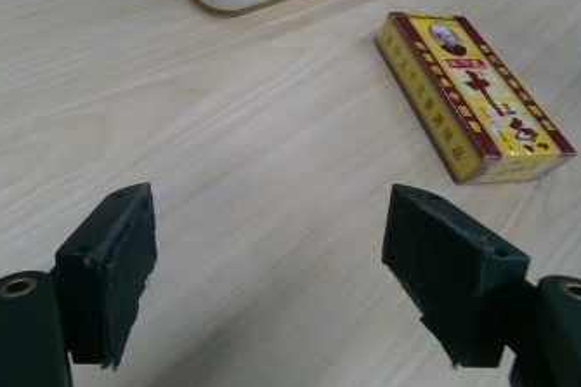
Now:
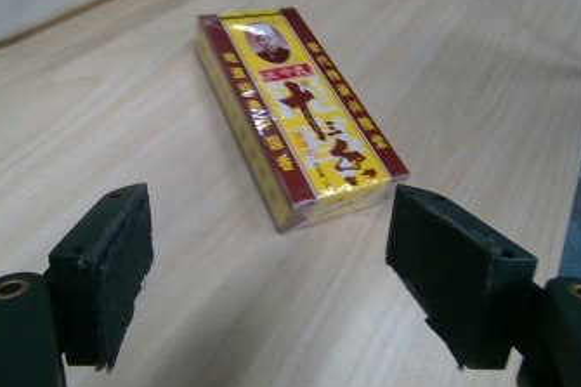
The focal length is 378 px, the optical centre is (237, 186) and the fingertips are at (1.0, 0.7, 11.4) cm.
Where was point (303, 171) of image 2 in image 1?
[490, 134]
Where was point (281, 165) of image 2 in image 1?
[472, 127]
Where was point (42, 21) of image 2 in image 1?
out of view
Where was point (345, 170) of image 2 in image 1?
[523, 140]
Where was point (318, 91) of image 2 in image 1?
[492, 80]
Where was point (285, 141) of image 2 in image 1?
[472, 111]
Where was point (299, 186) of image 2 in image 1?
[488, 144]
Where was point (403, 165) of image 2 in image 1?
[570, 145]
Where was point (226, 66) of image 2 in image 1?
[417, 51]
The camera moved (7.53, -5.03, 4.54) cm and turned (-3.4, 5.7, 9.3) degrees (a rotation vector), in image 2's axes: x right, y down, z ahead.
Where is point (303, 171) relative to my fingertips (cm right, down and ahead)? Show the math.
In image 1: (490, 134)
Lens distortion: small
Corrected for the turn = (490, 134) rotated by (3.4, -5.7, -9.3) degrees = (429, 79)
Parallax in x = 429 - 303 = 126 px
Pixels from centre = 429 - 237 = 192 px
Depth = (focal length * move right - pixels from centre * move ahead) / parallax = (378 * 7.53 - 192 * 4.54) / 126 = (2846.34 - 871.68) / 126 = 1974.66 / 126 = 15.7 cm
Right of the camera = (x - centre x) * depth / focal length = (303 - 237) * 15.7 / 378 = 2.7 cm
Down from the camera = (y - centre y) * depth / focal length = (171 - 186) * 15.7 / 378 = -0.6 cm
Offset = (right, down, depth) - fingertips = (2.7, -0.6, 15.7) - (1.0, 0.7, 11.4) = (1.7, -1.3, 4.3) cm
If I closed now, would that point be between the fingertips? no
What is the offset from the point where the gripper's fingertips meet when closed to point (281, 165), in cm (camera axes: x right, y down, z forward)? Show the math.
In image 1: (472, 127)
Lens distortion: small
Corrected for the turn = (472, 127) rotated by (3.4, -5.7, -9.3) degrees = (412, 75)
Parallax in x = 412 - 281 = 131 px
Pixels from centre = 412 - 237 = 175 px
Depth = (focal length * move right - pixels from centre * move ahead) / parallax = (378 * 7.53 - 175 * 4.54) / 131 = (2846.34 - 794.5) / 131 = 2051.84 / 131 = 15.7 cm
Right of the camera = (x - centre x) * depth / focal length = (281 - 237) * 15.7 / 378 = 1.8 cm
Down from the camera = (y - centre y) * depth / focal length = (165 - 186) * 15.7 / 378 = -0.9 cm
Offset = (right, down, depth) - fingertips = (1.8, -0.9, 15.7) - (1.0, 0.7, 11.4) = (0.8, -1.6, 4.3) cm
If I closed now, would that point be between the fingertips? no
